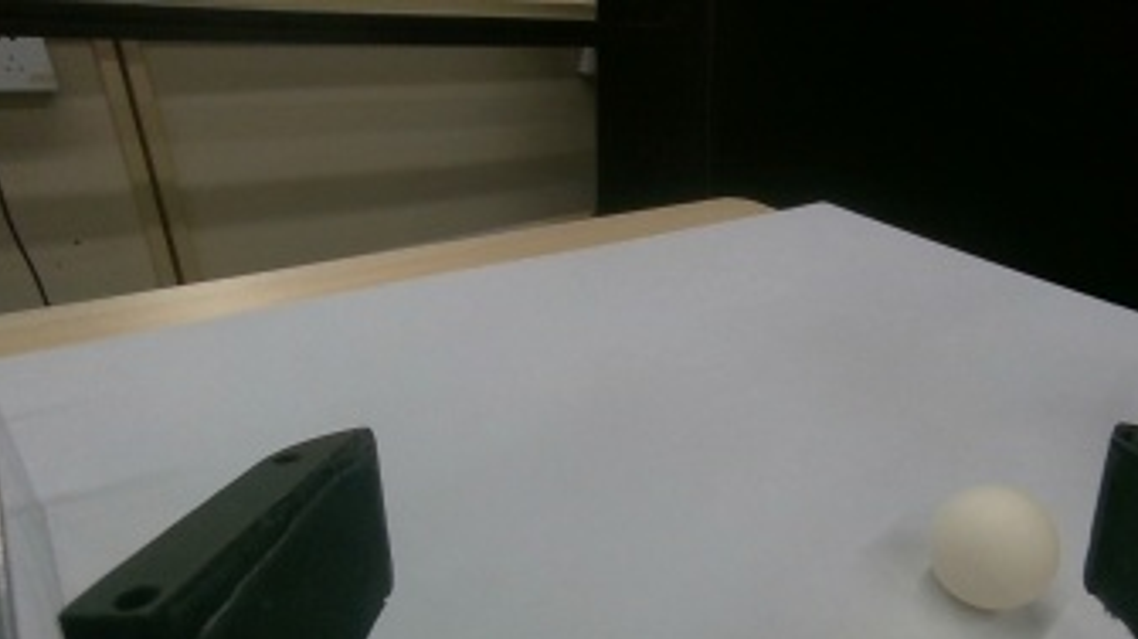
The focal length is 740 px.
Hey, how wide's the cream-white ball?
roughly 37 mm

